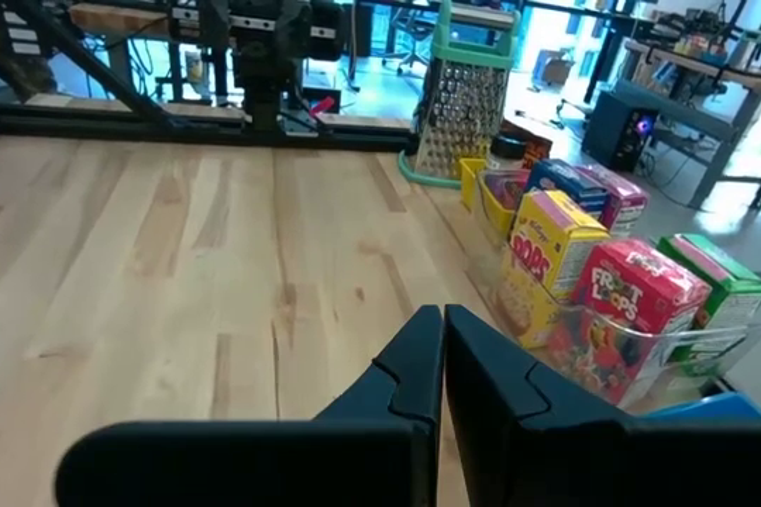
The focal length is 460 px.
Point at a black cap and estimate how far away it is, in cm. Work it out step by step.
Position in the image: (509, 148)
Opposite edges: (491, 143), (525, 152)
Span in pixels = √((525 − 491)² + (152 − 143)²) = 35 px
Actual span ≈ 4.4 cm
Depth = focal length × actual span / span in pixels = 460 × 4.4 / 35 = 57.8 cm
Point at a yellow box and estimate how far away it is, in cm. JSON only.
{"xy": [555, 234], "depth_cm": 36.4}
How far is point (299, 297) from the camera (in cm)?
43.3
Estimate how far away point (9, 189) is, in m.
0.507
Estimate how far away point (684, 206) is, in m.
3.028
